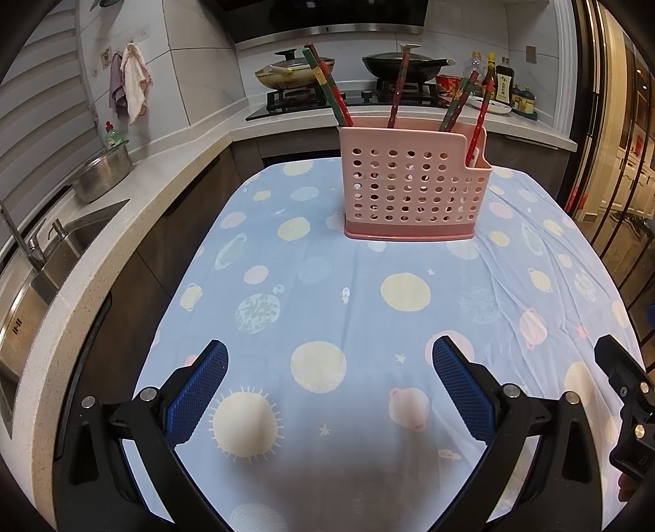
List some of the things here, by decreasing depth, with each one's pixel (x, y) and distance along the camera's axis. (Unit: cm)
black gas stove: [278, 102], 83.2 cm
stainless steel pot: [293, 72], 69.3 cm
black wok with lid: [385, 67], 69.2 cm
pink plastic basket: [412, 180], 25.8 cm
chopstick: [455, 111], 23.0 cm
chopstick: [404, 67], 22.4 cm
chopstick: [315, 67], 17.0 cm

